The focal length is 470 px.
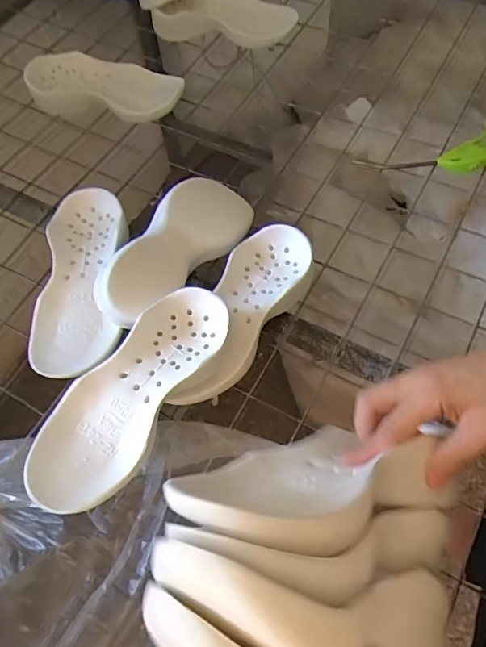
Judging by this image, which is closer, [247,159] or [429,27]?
[429,27]

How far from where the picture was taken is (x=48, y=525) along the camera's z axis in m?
0.469

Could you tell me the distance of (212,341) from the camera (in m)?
0.505

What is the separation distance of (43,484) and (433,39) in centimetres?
130.3

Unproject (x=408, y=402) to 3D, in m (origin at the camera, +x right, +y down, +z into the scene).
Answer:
(0.115, 0.055, 0.329)

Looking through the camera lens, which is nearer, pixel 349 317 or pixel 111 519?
pixel 111 519

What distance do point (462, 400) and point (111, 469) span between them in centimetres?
32.1

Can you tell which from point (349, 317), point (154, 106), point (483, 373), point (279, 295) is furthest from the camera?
point (349, 317)

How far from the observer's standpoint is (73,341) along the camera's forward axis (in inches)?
22.32

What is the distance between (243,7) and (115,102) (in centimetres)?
28.6

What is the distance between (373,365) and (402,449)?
0.751 ft

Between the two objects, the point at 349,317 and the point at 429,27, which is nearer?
the point at 349,317

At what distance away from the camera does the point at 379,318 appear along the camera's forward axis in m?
0.835

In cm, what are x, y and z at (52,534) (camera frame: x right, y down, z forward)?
(-18.4, 20.5, 46.0)

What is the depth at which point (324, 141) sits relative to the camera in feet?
3.132

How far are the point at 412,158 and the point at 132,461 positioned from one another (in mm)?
755

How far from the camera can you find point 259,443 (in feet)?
1.660

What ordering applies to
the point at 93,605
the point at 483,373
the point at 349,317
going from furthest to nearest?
the point at 349,317, the point at 93,605, the point at 483,373

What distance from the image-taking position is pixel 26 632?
444 mm

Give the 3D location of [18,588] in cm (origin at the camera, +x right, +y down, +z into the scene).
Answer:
(-20.8, 24.5, 43.8)

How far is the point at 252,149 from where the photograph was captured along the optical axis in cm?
142.7

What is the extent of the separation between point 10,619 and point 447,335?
66.4 centimetres

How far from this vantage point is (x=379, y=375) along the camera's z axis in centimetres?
54.5
